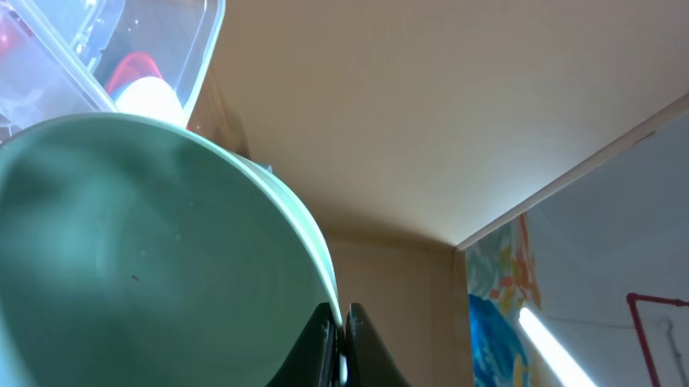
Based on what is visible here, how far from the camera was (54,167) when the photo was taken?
10.6 cm

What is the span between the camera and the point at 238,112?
0.71 metres

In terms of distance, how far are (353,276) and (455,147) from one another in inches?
21.70

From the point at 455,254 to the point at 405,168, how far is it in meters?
0.43

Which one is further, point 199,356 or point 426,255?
point 426,255

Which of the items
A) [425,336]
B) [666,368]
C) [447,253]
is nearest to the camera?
[425,336]

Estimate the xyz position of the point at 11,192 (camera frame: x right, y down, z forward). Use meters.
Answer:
(-0.099, 0.000, 0.105)

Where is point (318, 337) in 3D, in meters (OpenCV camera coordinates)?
(-0.005, 0.029, 0.072)

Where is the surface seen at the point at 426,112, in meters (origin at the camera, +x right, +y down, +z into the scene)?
(0.148, -0.147, 0.646)

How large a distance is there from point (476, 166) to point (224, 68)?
0.54 meters

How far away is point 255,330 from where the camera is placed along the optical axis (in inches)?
5.21

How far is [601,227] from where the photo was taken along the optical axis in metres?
1.70

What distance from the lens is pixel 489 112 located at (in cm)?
62.9

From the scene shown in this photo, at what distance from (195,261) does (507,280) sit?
1.84 metres

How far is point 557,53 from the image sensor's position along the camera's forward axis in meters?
0.51

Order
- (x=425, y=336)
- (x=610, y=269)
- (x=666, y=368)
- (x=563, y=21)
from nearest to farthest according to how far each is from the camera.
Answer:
(x=563, y=21) < (x=425, y=336) < (x=666, y=368) < (x=610, y=269)

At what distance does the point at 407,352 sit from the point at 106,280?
99.3cm

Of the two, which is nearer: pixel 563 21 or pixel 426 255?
pixel 563 21

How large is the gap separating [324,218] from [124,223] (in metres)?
0.98

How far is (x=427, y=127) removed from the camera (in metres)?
0.68

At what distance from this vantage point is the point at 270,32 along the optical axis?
53.0 centimetres

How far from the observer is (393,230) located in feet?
3.65

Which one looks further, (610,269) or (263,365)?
(610,269)
